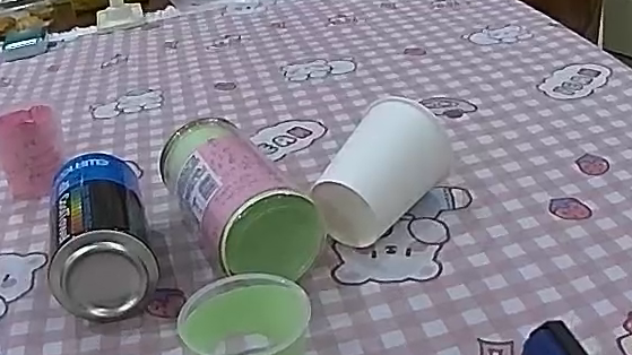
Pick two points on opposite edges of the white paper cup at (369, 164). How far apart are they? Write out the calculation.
Physical span ≈ 5.9 cm
Edge pixels: (344, 143), (415, 202)
Apparent span = √((415 - 344)² + (202 - 143)²) = 92 px
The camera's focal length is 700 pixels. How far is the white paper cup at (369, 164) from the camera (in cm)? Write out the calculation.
Distance = focal length · physical span / apparent span = 700 · 5.9 / 92 = 44.9 cm
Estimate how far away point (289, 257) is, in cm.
40.8
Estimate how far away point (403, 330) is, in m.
0.368
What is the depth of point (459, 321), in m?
0.365
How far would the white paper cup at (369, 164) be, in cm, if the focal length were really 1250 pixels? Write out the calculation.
Distance = focal length · physical span / apparent span = 1250 · 5.9 / 92 = 80.2 cm
